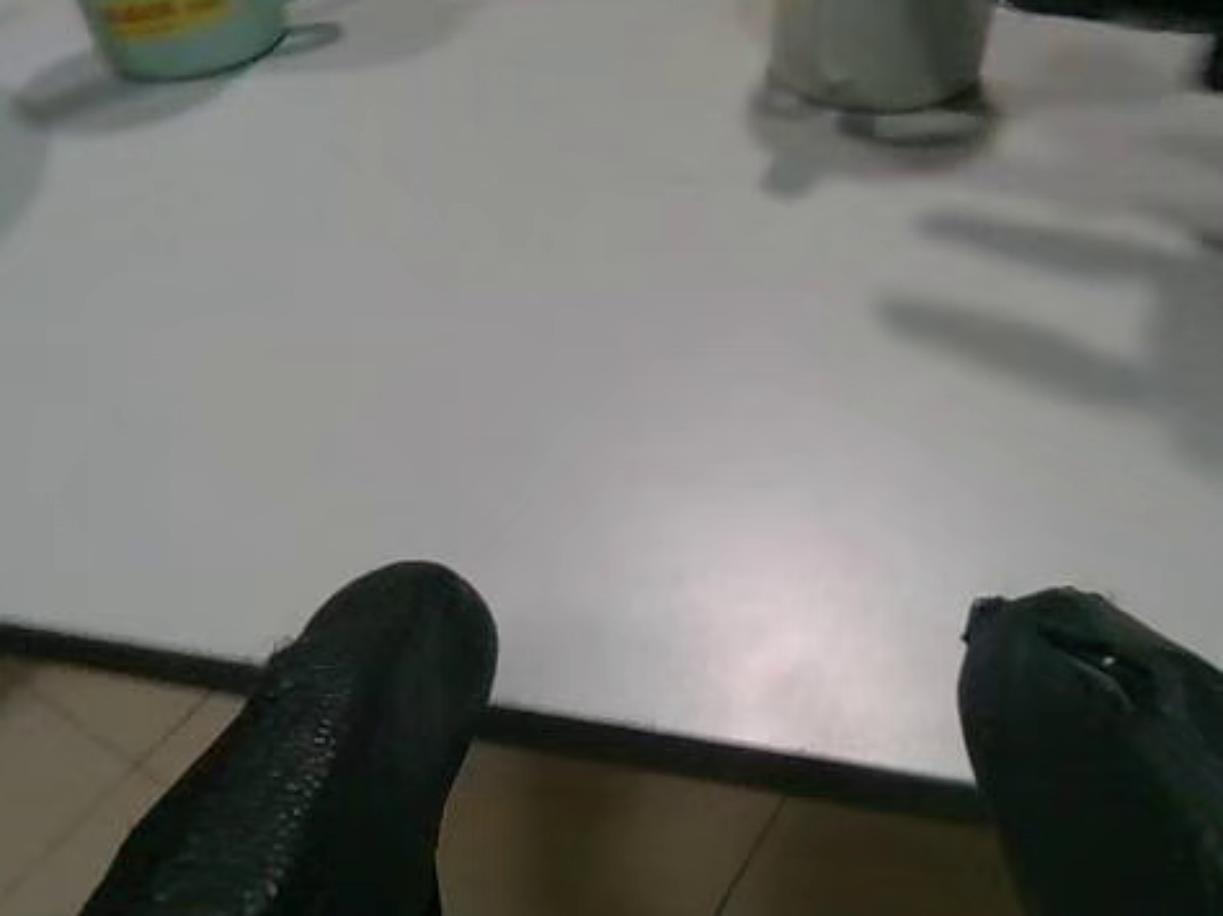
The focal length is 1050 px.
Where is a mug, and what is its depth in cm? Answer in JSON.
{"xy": [878, 24], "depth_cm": 31.7}
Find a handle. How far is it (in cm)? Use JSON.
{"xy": [793, 27], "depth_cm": 32.7}
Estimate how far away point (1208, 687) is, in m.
0.074
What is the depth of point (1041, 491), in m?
0.232
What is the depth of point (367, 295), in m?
0.293
